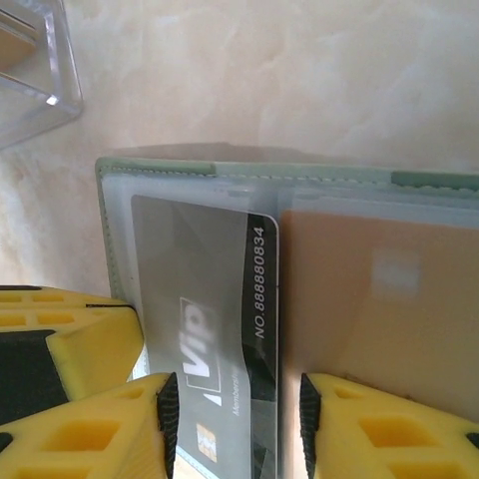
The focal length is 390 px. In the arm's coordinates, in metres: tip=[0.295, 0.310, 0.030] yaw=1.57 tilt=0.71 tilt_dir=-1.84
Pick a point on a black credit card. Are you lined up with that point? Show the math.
Black credit card: pixel (208, 259)
Where the gripper would land if lowered vertically: (259, 377)
Gap right in the picture ≈ -0.017 m
Gap up in the picture ≈ 0.028 m
Picture right, in the arm's axes = (cos(yaw), sin(yaw)) = (cos(1.57), sin(1.57)) = (0.001, 1.000)
Picture up, in the arm's axes = (-sin(yaw), cos(yaw)) = (-1.000, 0.001)
Move = gap right · picture right + gap up · picture up = -0.017 · (0.001, 1.000) + 0.028 · (-1.000, 0.001) = (-0.028, -0.017) m
Target = tip + move = (0.295, 0.310) + (-0.028, -0.017) = (0.267, 0.293) m
Distance to move = √((-0.028)² + (-0.017)²) = 0.033 m
Lined up (within 0.02 m)? 0.033 ≥ 0.02, so no
